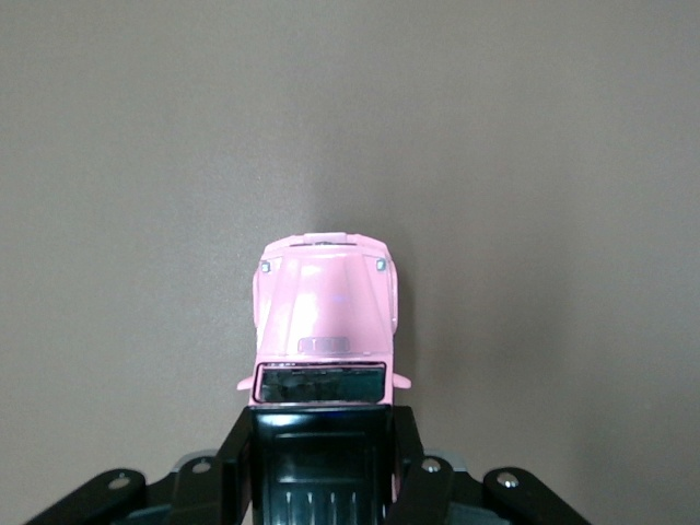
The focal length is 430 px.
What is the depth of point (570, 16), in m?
0.221
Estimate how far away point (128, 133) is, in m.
0.214
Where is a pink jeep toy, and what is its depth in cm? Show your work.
Pixel: (324, 287)
Edges: (321, 233), (324, 402)
Size in pixels = sqrt((324 - 321)**2 + (402 - 233)**2) = 169 px
Real size ~ 5.9 cm
Distance from the camera = focal length * real size / size in pixels = 430 * 5.9 / 169 = 15.0 cm
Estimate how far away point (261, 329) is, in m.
0.146
